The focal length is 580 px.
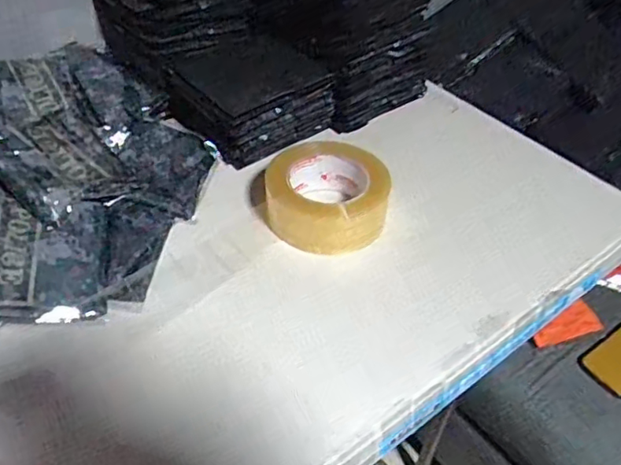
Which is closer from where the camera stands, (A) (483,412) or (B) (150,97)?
(B) (150,97)

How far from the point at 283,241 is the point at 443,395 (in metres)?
0.21

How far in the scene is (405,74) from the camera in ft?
2.37

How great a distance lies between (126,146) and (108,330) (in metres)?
0.22

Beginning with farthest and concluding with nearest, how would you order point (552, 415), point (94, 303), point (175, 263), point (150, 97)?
point (552, 415)
point (150, 97)
point (175, 263)
point (94, 303)

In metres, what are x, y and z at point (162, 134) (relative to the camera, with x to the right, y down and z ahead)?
(-0.167, -0.110, 0.643)

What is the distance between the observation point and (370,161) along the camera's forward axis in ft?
1.94

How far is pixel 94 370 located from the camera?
464 millimetres

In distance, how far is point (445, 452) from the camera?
1.06 metres

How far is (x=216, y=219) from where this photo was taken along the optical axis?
23.36 inches

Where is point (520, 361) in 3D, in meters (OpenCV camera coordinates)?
(0.318, 0.196, 0.880)

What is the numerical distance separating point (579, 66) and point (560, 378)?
587 mm

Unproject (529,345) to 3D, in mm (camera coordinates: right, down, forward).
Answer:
(332, 173, 886)

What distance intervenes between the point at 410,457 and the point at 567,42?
2.832ft

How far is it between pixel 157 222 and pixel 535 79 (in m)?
0.92

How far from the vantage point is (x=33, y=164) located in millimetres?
541

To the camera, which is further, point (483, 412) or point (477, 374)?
point (483, 412)

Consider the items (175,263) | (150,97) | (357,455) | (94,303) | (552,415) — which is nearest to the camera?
(357,455)

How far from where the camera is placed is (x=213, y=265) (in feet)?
1.81

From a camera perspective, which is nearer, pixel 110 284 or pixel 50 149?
pixel 110 284

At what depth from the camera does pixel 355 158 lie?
0.60 m

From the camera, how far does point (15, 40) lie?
0.69 m

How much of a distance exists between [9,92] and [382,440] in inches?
20.01
